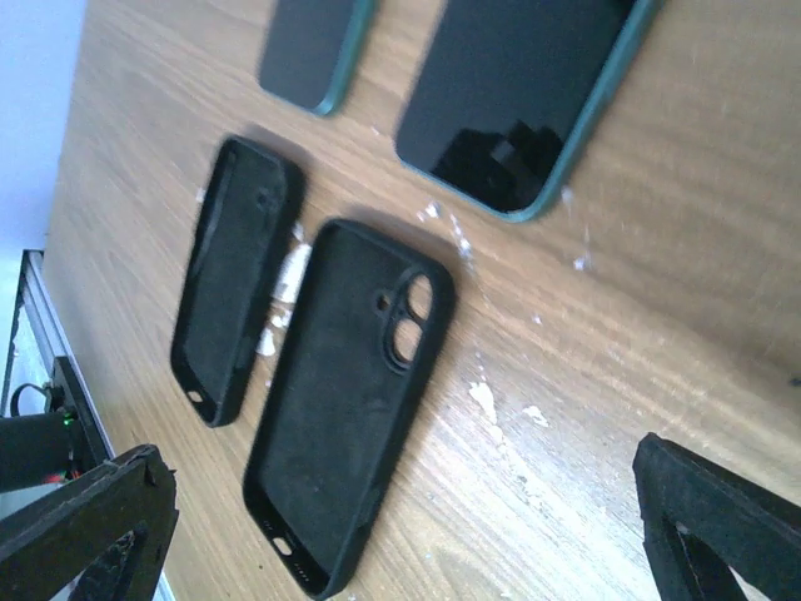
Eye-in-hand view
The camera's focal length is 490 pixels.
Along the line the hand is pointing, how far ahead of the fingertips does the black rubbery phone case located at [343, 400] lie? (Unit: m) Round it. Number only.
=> 0.10
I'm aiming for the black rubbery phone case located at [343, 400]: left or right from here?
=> left
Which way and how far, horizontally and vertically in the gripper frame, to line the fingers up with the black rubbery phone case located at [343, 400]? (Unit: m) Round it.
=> 0.03 left, 0.06 down
